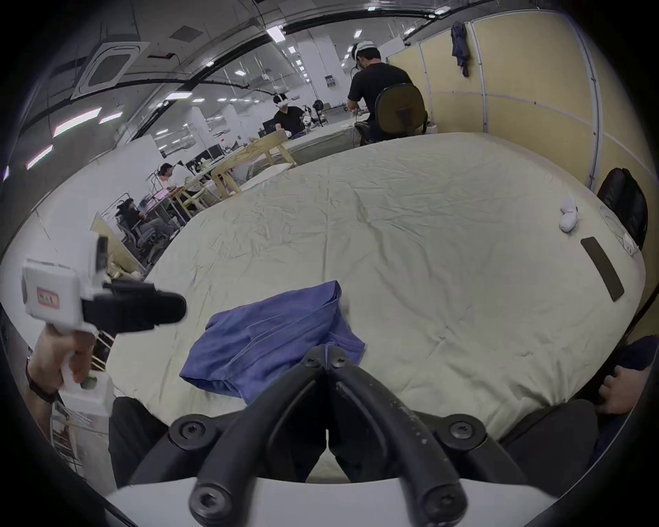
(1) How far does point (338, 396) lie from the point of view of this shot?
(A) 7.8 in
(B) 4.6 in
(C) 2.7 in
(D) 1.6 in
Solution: C
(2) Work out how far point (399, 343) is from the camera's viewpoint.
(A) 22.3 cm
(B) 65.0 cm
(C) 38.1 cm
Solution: A
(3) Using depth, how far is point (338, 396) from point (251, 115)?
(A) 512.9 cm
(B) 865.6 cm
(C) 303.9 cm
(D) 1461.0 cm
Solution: B
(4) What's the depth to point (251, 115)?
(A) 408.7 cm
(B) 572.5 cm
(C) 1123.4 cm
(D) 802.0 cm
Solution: B
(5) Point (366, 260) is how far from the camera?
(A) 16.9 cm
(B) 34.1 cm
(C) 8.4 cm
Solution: B
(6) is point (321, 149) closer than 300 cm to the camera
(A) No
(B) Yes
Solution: B
